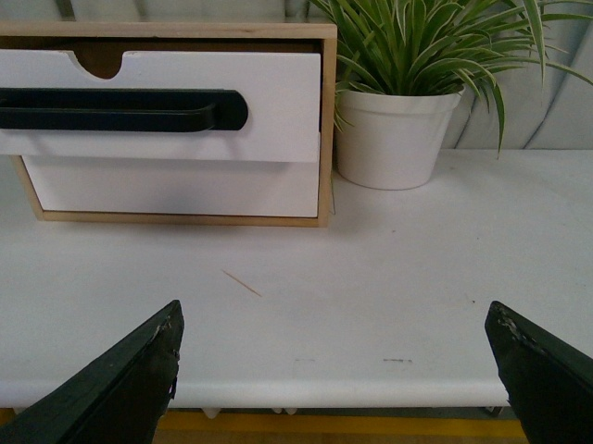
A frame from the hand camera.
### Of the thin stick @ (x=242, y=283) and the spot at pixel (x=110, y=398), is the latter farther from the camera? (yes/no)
no

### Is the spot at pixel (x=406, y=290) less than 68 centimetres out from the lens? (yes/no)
yes

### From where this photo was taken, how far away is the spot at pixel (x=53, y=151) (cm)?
34 centimetres

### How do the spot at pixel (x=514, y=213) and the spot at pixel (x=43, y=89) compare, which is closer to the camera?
the spot at pixel (x=43, y=89)

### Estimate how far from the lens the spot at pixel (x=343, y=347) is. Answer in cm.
28 centimetres

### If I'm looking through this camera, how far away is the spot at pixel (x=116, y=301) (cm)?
33 centimetres

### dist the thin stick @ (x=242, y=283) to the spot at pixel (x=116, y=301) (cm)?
11 centimetres

